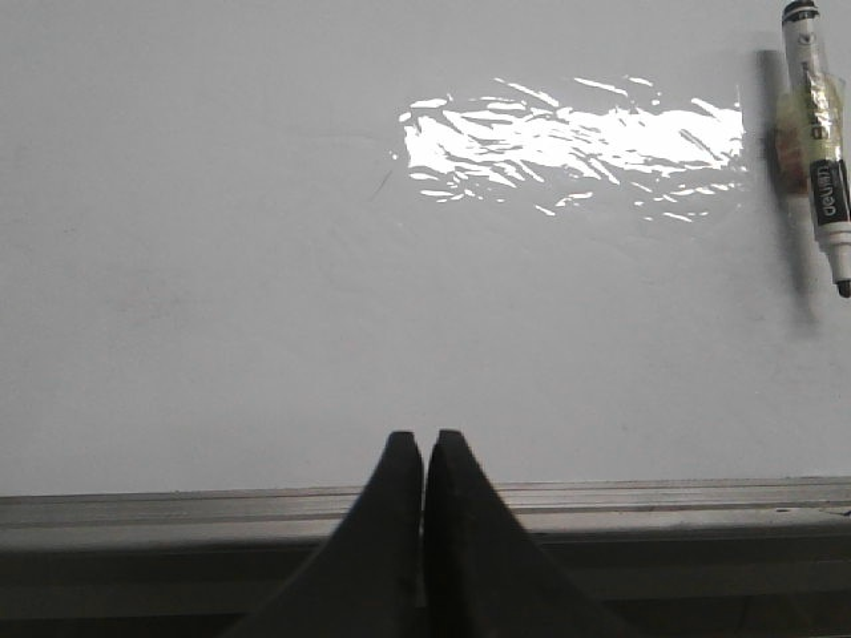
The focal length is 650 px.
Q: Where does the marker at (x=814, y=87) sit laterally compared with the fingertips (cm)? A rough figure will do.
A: Right: 17 centimeters
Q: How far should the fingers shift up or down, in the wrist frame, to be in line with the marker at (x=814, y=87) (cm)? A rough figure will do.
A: Up: 5 centimeters
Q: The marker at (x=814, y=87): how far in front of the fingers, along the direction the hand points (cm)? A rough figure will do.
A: 20 centimeters
